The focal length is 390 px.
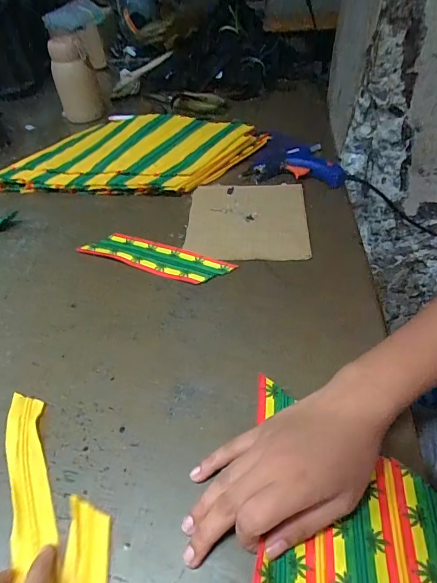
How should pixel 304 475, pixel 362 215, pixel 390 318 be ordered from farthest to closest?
pixel 390 318
pixel 362 215
pixel 304 475

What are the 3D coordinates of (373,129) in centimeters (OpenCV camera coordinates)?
(21.0, -22.0, 53.5)

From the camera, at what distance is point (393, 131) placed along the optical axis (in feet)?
1.660

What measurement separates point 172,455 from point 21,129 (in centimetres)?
76.3

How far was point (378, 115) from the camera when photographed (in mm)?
508

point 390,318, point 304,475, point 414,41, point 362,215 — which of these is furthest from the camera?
point 390,318

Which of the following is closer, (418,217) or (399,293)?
(418,217)

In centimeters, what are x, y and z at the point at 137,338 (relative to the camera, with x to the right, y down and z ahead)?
(-8.3, 4.7, 40.2)

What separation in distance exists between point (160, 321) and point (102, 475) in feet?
0.521

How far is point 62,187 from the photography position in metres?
0.598

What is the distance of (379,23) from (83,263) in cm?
43.7

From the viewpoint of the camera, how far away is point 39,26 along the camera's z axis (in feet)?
2.688

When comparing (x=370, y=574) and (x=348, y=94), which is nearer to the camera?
(x=370, y=574)

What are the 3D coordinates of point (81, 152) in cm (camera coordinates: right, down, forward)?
(-22.1, -22.4, 63.7)

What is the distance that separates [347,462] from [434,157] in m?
0.426

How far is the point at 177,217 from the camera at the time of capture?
0.576 metres

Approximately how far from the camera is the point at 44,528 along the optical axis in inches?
11.27

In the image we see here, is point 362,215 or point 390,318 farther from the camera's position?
point 390,318

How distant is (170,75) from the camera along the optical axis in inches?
32.84

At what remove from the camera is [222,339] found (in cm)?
39.6

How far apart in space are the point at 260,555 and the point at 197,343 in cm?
18.9

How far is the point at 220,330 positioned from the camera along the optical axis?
0.404 metres

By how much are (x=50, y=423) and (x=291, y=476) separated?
0.212m
